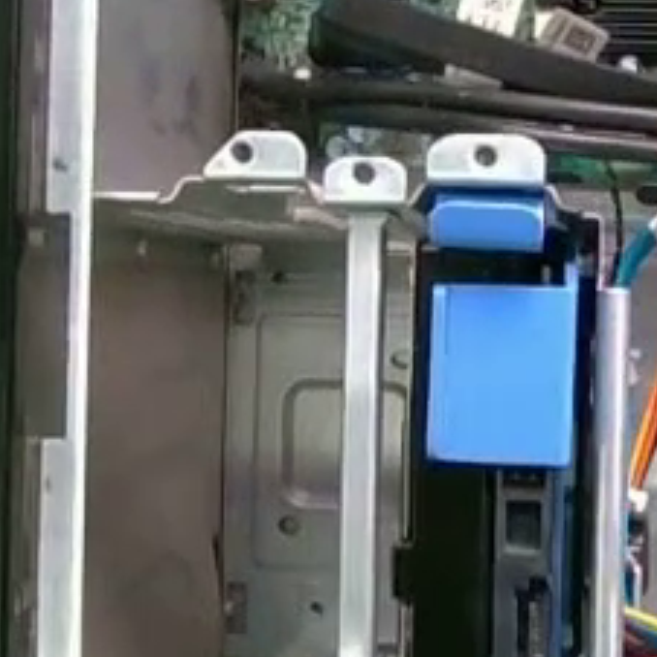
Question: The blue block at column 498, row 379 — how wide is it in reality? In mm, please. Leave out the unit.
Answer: 21

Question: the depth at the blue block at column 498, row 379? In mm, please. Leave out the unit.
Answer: 168

